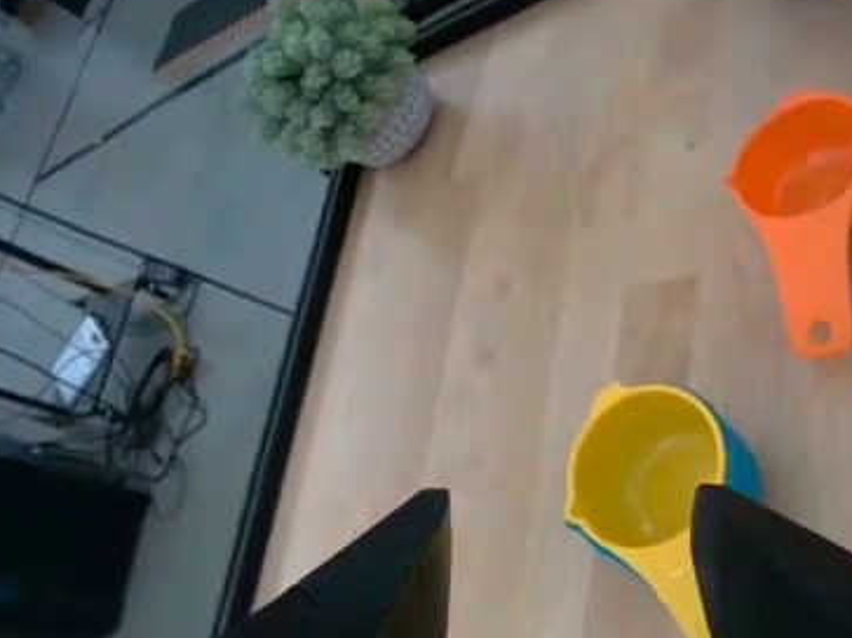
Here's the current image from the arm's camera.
In the left-right direction, how far is the yellow scoop-like cup at pixel (x=651, y=467) from the fingers?
[a] 2.3 inches to the right [b] 2.3 inches to the left
[a]

Give me the range from the camera to the yellow scoop-like cup at pixel (x=651, y=467).
[a] 26.4 inches [b] 15.1 inches
[b]

